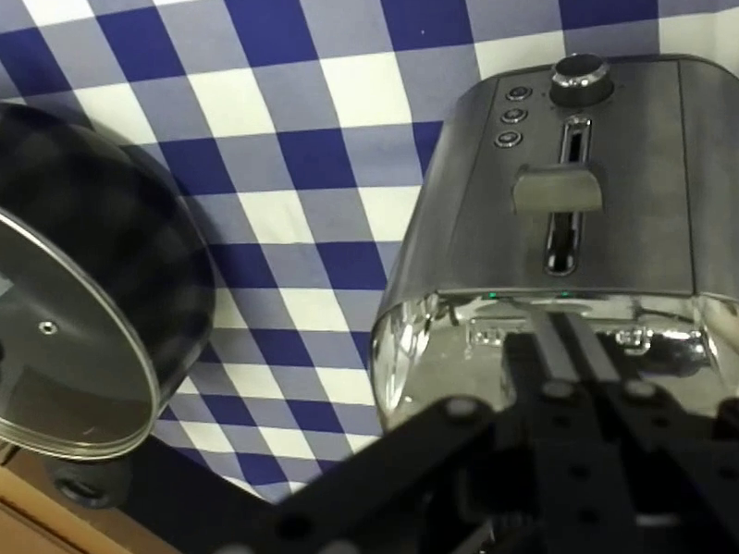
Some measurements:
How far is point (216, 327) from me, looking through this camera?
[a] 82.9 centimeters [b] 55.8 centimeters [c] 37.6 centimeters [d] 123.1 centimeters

[b]

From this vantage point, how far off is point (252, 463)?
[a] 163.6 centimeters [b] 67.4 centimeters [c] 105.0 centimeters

[b]

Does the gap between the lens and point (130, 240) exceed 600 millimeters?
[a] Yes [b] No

[b]

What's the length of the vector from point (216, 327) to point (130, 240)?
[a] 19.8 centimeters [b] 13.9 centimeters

[b]

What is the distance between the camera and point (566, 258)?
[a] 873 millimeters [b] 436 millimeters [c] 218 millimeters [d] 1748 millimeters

[c]

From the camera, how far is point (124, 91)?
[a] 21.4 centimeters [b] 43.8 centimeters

[b]

